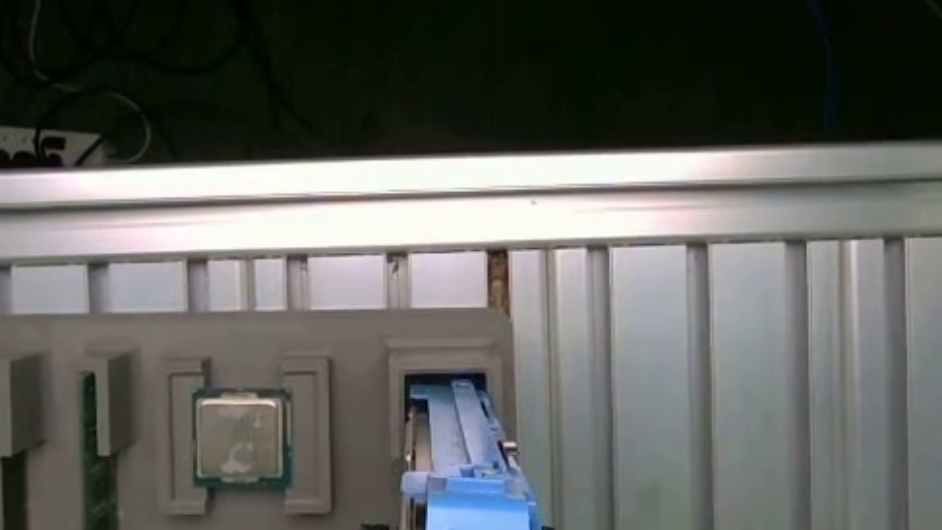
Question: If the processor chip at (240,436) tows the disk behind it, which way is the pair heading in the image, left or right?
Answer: Left

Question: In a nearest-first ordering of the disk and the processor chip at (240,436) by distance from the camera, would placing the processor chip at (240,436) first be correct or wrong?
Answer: Wrong

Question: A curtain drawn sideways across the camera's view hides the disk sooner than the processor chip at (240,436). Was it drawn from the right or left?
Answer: Right

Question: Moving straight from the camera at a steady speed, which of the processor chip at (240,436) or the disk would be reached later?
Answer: The processor chip

